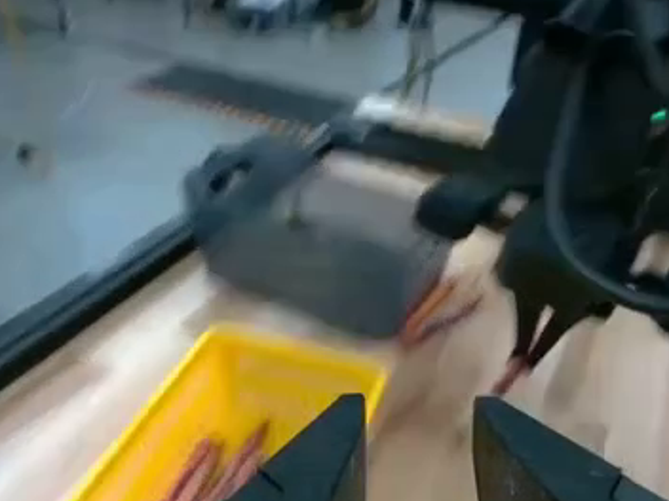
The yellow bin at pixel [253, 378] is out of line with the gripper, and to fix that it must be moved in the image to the right.
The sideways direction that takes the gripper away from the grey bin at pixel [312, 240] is right.
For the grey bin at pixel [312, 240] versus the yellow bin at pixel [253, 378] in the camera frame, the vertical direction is up.
